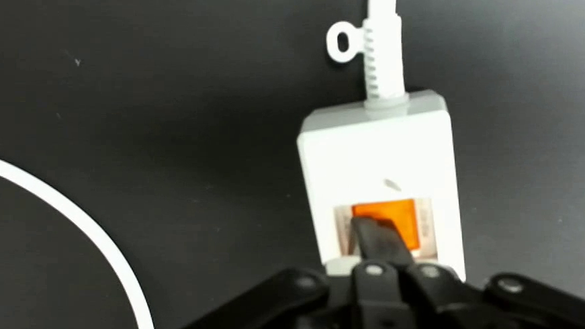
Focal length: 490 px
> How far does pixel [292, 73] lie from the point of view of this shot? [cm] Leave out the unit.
19.8
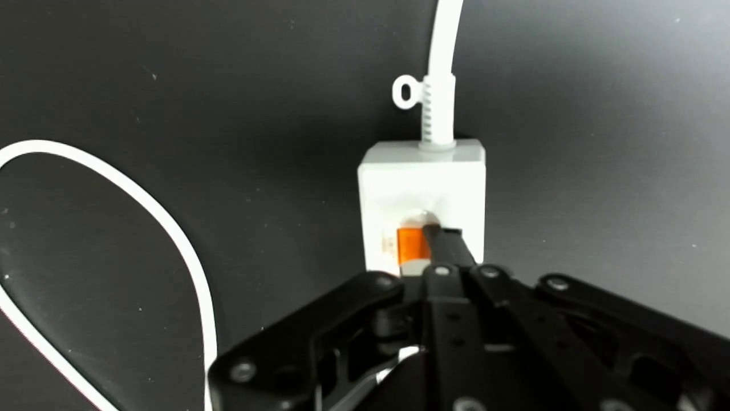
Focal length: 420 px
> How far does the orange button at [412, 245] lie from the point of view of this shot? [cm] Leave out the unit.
17.7
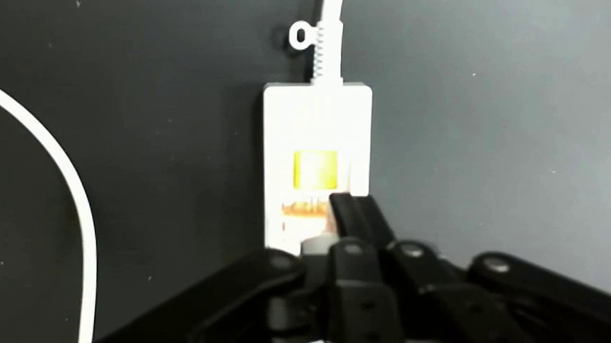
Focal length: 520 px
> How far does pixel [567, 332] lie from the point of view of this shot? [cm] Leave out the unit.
11.1
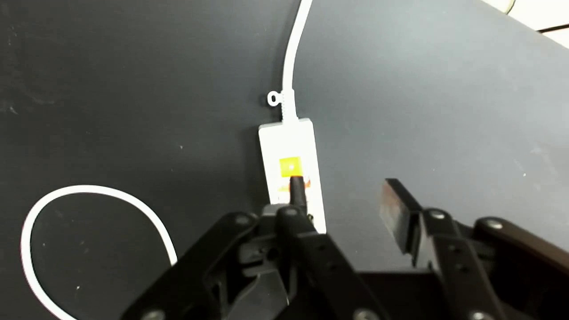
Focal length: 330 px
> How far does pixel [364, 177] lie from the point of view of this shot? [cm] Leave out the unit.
34.8
